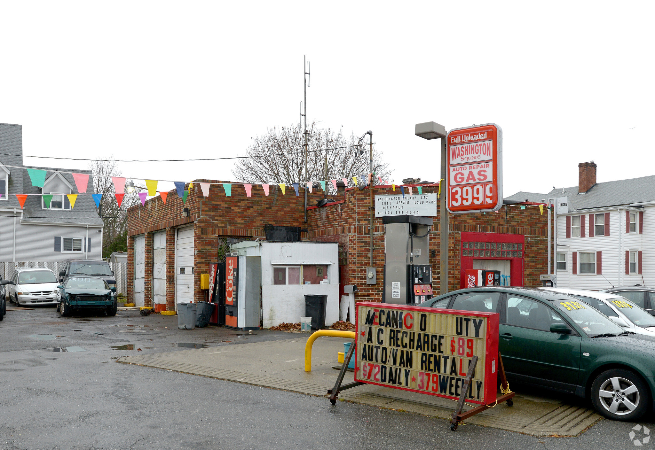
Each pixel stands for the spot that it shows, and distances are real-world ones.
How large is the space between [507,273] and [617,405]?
40.9 feet

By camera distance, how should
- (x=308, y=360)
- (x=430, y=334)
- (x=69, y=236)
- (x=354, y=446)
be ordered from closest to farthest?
(x=354, y=446)
(x=430, y=334)
(x=308, y=360)
(x=69, y=236)

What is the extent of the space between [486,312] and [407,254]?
4060 millimetres

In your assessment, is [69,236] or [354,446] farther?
[69,236]

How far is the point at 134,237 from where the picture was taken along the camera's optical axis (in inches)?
984

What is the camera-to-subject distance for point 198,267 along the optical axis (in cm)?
1758

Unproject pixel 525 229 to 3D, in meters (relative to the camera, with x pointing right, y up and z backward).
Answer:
(6.80, -0.15, -18.78)

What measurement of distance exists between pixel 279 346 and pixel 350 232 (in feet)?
18.8

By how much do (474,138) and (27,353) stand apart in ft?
31.3

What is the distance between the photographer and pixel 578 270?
39188 mm

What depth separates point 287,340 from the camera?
12906 millimetres

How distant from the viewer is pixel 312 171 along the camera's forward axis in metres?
36.2

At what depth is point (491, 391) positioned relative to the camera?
618 cm

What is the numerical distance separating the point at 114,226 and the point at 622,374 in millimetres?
49432

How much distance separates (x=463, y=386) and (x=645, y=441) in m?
1.85

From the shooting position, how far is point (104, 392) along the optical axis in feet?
24.3

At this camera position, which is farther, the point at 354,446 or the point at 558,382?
the point at 558,382

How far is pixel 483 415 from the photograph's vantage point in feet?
21.4

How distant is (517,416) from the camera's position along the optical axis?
21.2 feet

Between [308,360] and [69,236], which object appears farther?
[69,236]

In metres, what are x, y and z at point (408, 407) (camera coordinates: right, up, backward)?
(1.01, -2.27, -6.80)

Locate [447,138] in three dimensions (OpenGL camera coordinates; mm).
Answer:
(2082, 1510, -9516)

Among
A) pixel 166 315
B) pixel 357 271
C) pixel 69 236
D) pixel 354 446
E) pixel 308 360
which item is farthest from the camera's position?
pixel 69 236
